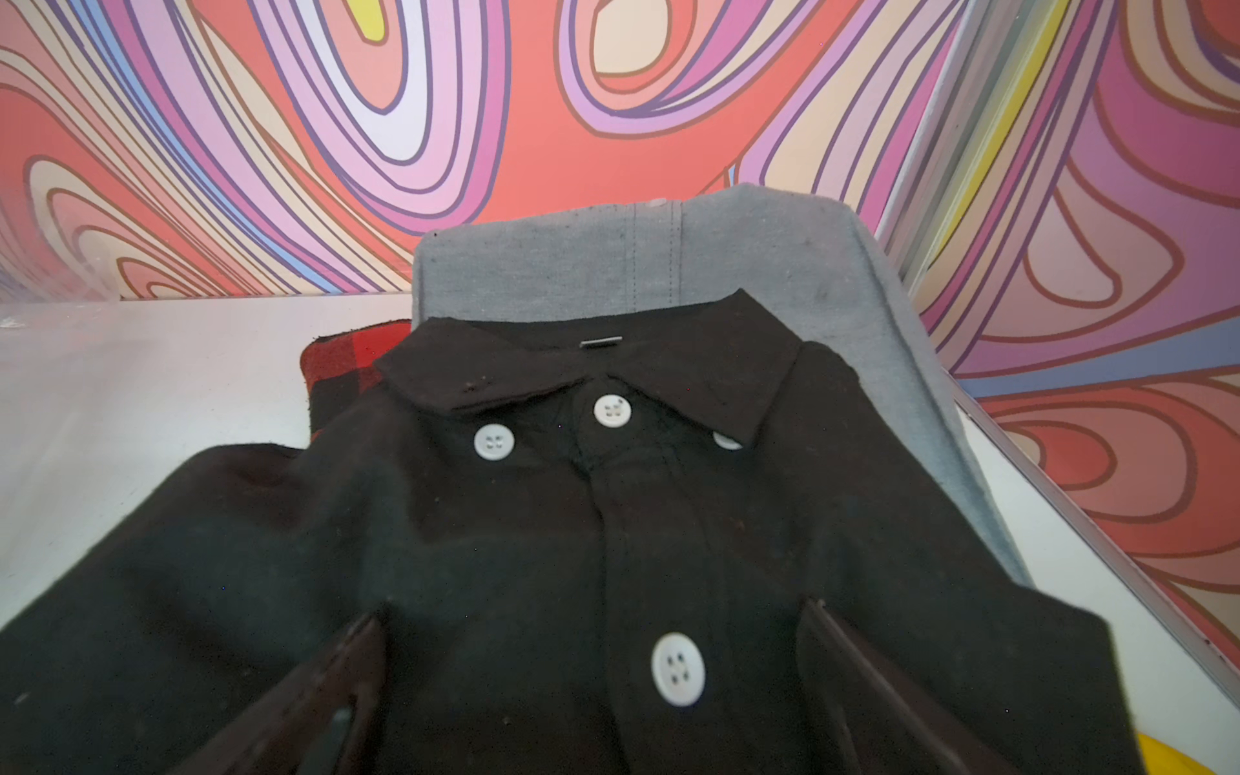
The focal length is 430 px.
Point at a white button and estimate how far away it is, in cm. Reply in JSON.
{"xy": [678, 668], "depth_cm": 9.2}
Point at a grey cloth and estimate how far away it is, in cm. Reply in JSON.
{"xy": [609, 259], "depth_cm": 23.0}
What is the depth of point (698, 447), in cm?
13.8
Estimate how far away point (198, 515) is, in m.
0.10
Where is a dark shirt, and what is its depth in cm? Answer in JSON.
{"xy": [531, 563], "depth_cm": 10.4}
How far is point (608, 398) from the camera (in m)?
0.14
